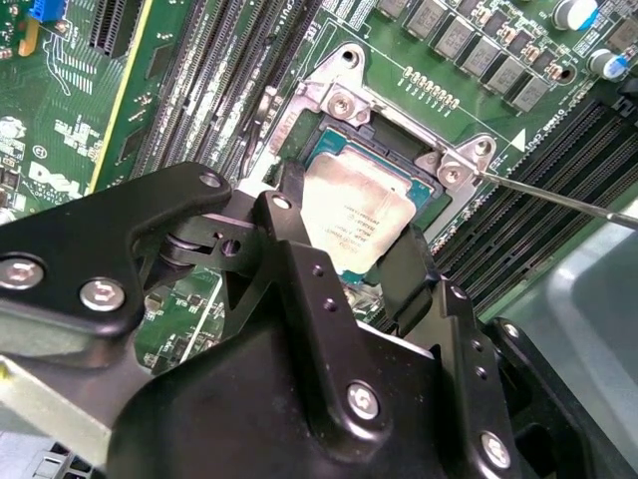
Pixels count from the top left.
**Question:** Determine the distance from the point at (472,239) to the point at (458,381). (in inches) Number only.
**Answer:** 3.5

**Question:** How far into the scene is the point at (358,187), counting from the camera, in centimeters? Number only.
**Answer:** 14.0

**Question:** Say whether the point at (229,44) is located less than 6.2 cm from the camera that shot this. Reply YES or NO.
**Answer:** NO

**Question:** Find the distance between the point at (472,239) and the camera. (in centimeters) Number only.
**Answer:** 16.0

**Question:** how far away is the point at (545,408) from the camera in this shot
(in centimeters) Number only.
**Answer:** 9.8

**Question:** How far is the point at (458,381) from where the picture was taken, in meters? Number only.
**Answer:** 0.082

